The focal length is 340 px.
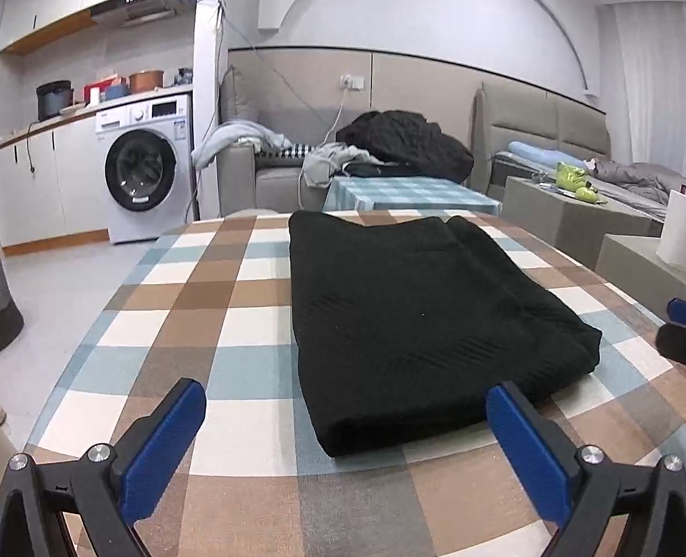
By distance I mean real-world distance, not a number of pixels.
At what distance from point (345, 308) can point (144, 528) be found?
248 millimetres

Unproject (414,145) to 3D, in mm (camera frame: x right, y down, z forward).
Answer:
(422, -792, 1864)

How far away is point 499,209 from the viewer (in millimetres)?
1336

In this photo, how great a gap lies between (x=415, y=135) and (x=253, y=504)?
2049mm

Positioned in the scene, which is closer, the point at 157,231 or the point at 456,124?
the point at 157,231

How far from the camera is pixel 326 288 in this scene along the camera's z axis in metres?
0.34

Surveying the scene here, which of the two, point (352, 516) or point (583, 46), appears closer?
point (352, 516)

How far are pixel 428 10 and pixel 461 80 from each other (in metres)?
0.74

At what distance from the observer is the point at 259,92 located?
7.143ft

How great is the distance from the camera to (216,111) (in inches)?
70.19

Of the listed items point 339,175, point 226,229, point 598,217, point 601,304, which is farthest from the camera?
point 339,175

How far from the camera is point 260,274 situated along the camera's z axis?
430mm

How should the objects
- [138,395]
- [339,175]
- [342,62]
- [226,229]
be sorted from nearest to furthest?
[138,395] → [226,229] → [339,175] → [342,62]

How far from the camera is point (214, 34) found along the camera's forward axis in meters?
1.48

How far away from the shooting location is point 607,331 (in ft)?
1.03

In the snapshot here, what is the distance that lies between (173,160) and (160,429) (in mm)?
2050

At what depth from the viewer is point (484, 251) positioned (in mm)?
407

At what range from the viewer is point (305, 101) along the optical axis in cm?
234.4

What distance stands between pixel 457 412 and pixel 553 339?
0.402 ft

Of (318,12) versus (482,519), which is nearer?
(482,519)

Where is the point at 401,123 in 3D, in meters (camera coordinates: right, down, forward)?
(0.367, -0.985, 1.951)

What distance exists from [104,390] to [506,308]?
1.240 feet

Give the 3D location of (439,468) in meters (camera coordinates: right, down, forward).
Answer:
(0.061, 0.120, 0.182)
